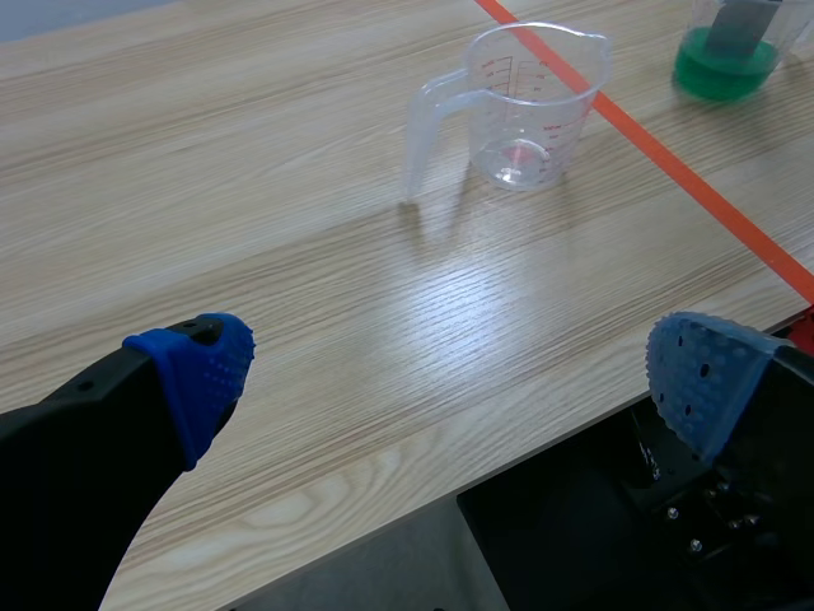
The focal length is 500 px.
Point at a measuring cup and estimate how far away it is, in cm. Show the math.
Location: (527, 115)
Edges: (410, 112), (590, 103)
Size in the image = sqrt((590 - 410)^2 + (112 - 103)^2) = 180 px
Actual size: about 11.4 cm
Depth = focal length * actual size / size in the image = 500 * 11.4 / 180 = 31.7 cm
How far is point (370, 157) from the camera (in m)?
0.402
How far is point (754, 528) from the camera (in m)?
0.427
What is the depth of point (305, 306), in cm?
32.7
